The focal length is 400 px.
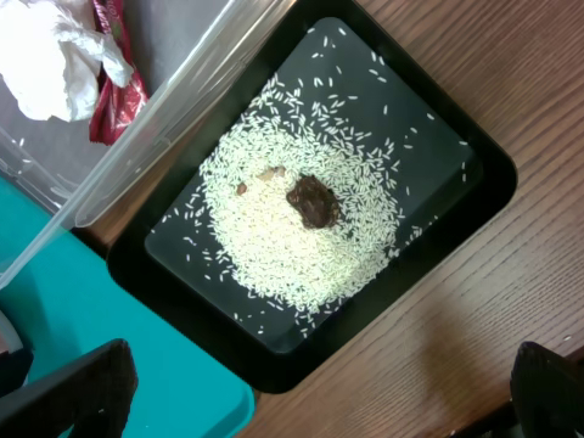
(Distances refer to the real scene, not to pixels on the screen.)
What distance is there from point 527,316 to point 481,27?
0.774 ft

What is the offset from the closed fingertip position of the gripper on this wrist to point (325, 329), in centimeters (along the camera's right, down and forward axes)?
(2.3, 6.4, 25.8)

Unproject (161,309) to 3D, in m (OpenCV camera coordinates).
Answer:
(-0.108, 0.075, 0.336)

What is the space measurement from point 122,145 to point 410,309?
25.7 centimetres

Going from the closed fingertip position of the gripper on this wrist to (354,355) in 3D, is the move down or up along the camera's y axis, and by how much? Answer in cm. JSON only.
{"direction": "down", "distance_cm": 9.3}

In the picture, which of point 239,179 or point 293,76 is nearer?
point 293,76

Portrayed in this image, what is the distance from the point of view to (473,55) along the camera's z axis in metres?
0.263

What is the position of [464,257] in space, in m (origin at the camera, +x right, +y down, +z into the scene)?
(0.141, 0.031, 0.314)

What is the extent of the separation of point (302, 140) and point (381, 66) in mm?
78

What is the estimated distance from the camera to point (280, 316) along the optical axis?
1.176ft

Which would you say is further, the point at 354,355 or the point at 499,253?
the point at 354,355

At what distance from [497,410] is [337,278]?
19.2 centimetres

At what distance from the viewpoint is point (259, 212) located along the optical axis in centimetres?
32.4

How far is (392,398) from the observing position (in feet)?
1.225

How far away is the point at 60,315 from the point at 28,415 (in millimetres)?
383

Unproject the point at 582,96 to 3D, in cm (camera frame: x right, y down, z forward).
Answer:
(20.4, -8.6, 26.0)

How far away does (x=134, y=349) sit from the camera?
1.305 ft

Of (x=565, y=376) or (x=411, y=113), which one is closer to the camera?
(x=565, y=376)

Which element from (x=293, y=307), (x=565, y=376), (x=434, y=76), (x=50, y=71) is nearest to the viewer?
(x=565, y=376)

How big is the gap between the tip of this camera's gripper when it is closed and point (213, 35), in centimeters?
16.7

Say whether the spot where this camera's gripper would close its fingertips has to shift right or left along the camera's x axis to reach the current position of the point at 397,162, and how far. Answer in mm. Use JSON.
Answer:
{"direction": "right", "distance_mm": 73}

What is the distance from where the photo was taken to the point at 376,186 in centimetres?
30.3

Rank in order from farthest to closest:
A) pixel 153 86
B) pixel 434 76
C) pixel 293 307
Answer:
pixel 293 307, pixel 153 86, pixel 434 76

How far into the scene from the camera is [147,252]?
0.356 m

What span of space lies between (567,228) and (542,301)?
0.067 metres

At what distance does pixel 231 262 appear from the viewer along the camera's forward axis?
34.6cm

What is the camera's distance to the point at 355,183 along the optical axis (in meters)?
0.305
